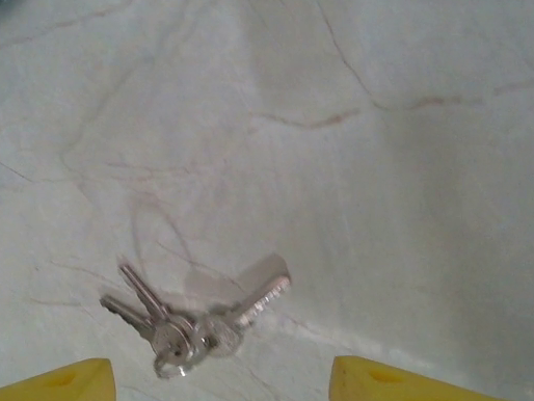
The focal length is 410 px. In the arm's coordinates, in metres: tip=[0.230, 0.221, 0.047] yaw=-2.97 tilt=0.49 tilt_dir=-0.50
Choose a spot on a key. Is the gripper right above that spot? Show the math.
Key: pixel (199, 327)
Spot straight below the gripper: (266, 318)
Offset right in the picture: about -0.023 m
Offset up in the picture: about -0.006 m
Picture right, in the arm's axes = (cos(yaw), sin(yaw)) = (cos(-2.97), sin(-2.97)) = (-0.985, -0.171)
Picture up, in the arm's axes = (-sin(yaw), cos(yaw)) = (0.171, -0.985)
Move = offset right * picture right + offset up * picture up = -0.023 * (-0.985, -0.171) + (-0.006) * (0.171, -0.985) = (0.022, 0.010) m
Goal = tip + move = (0.230, 0.221) + (0.022, 0.010) = (0.252, 0.231) m
Distance to move = sqrt(0.022^2 + 0.010^2) = 0.024 m
Lined up (within 0.02 m)? 0.024 >= 0.02, so no
